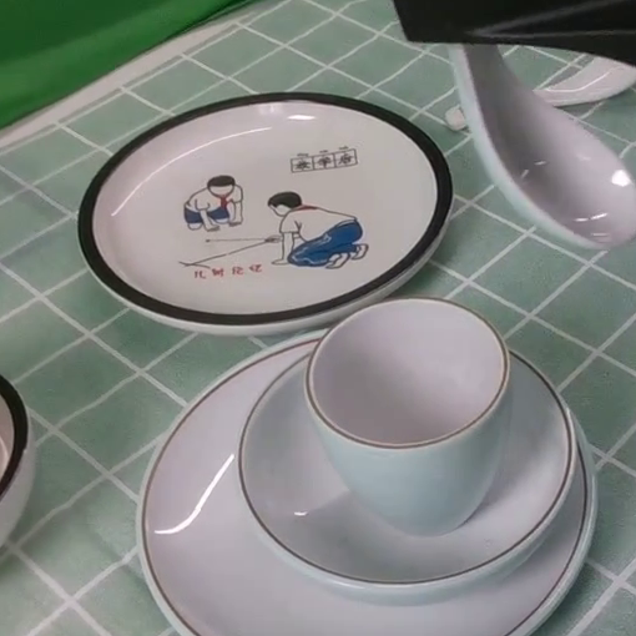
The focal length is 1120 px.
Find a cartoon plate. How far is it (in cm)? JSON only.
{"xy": [262, 216], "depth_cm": 59.3}
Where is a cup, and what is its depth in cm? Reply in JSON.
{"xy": [407, 372], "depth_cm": 41.9}
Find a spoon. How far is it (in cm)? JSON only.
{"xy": [556, 172], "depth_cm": 33.1}
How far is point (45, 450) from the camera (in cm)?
49.3
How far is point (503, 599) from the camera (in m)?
0.416
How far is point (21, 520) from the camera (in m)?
0.466
